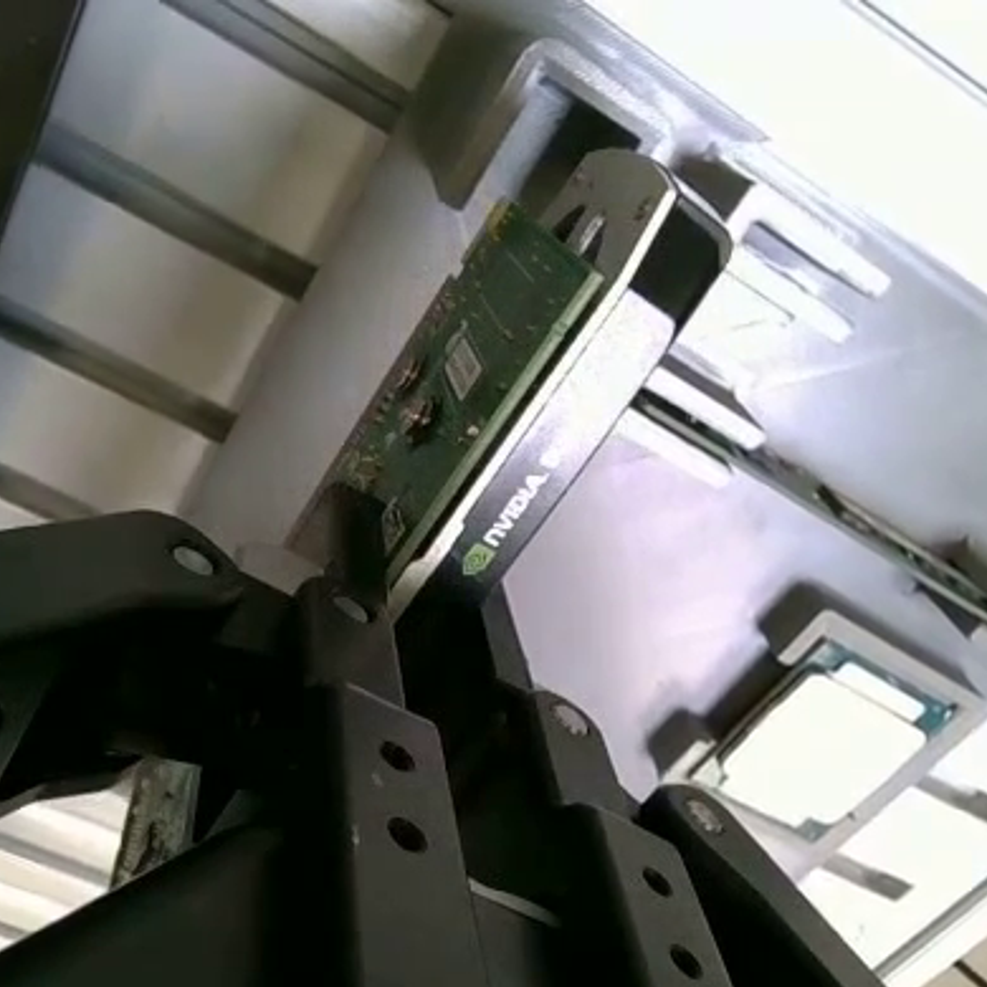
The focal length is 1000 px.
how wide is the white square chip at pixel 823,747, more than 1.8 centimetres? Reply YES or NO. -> YES.
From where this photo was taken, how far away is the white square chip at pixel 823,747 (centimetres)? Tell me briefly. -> 25.7 centimetres or so.
